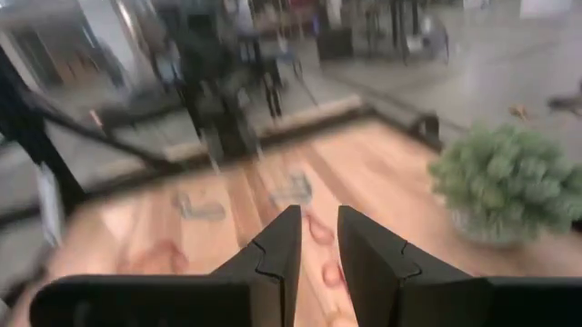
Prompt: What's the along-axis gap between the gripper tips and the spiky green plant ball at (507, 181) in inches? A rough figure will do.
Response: Close to 7 in.

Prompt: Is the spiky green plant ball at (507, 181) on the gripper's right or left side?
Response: I'm going with right.

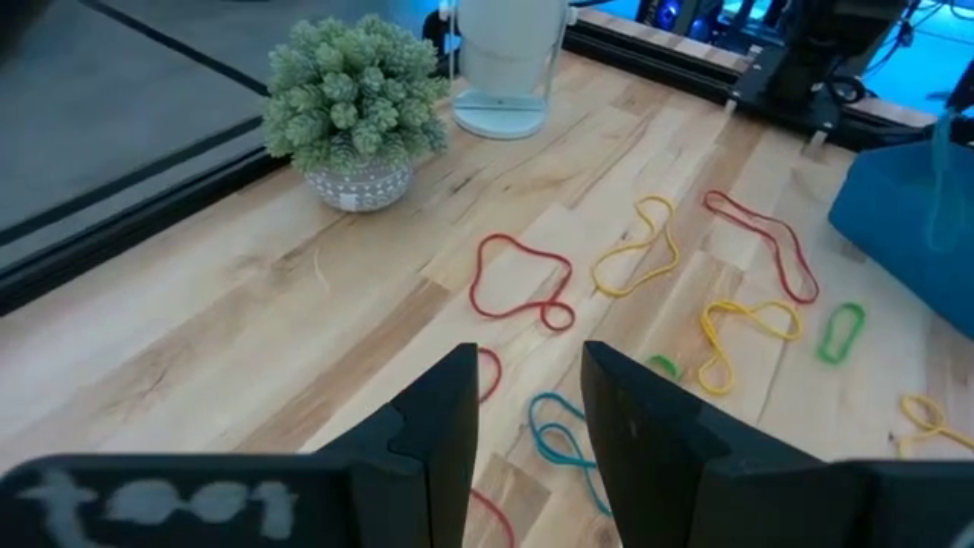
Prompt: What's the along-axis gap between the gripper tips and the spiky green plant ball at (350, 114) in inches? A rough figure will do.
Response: Close to 10 in.

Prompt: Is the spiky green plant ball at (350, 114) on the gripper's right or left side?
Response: I'm going with left.

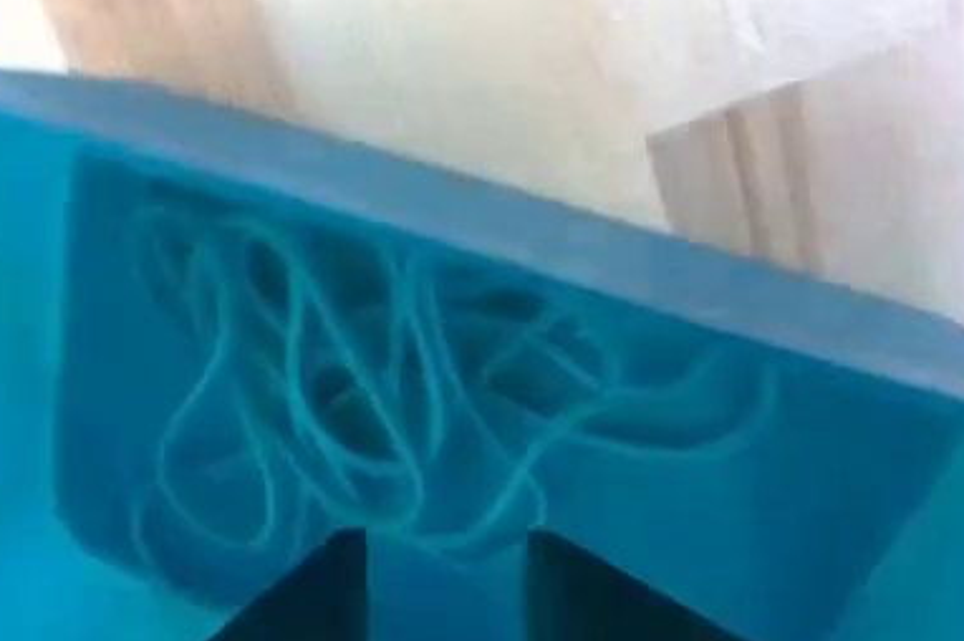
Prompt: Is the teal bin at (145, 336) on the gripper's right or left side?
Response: I'm going with left.

